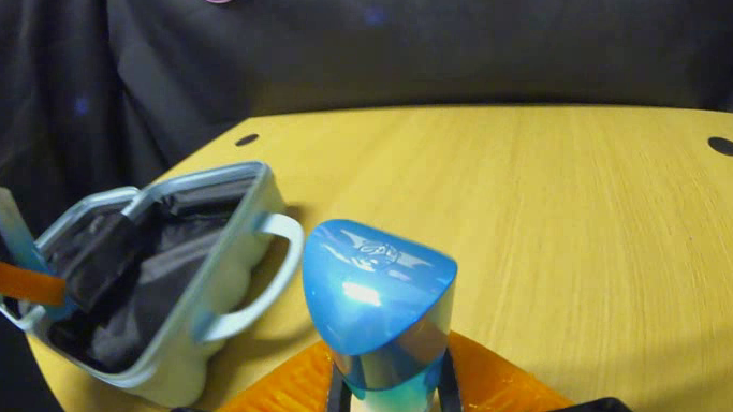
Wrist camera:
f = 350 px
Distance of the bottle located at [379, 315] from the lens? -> Maybe 0.070 m.
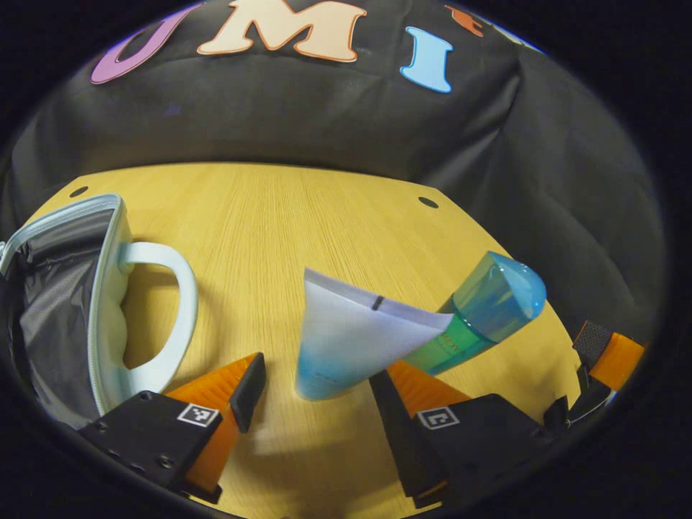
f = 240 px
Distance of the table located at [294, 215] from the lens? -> Maybe 0.309 m.
